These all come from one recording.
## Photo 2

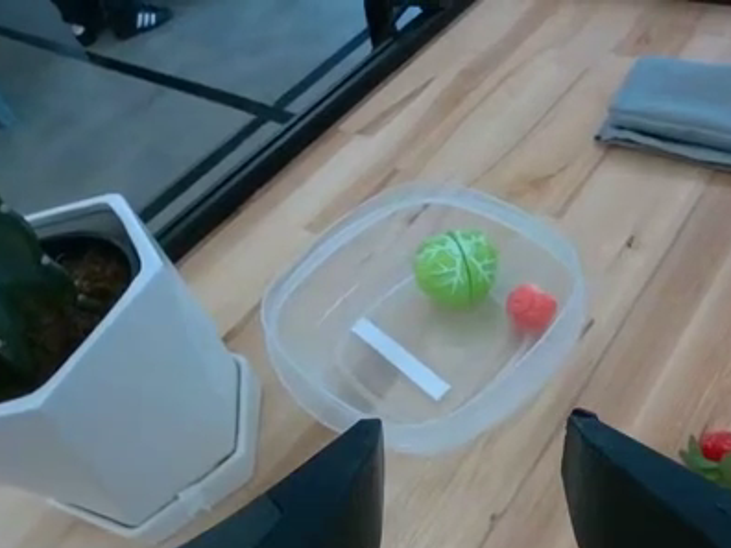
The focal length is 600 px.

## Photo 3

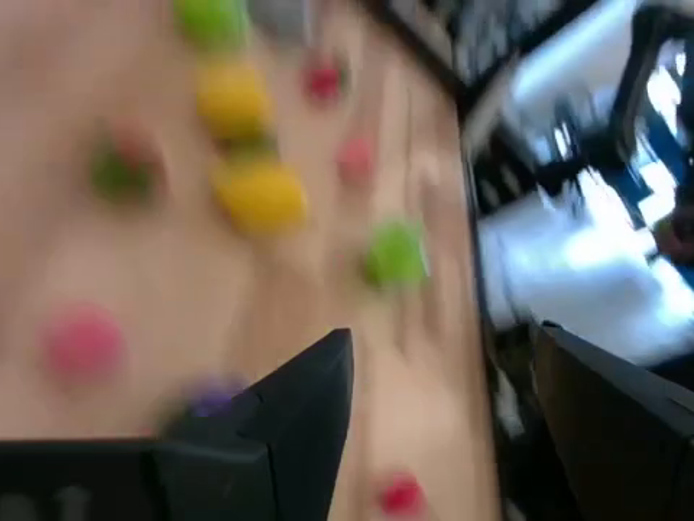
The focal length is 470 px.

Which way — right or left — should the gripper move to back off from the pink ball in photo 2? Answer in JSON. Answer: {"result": "left"}
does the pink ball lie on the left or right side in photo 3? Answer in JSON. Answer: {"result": "left"}
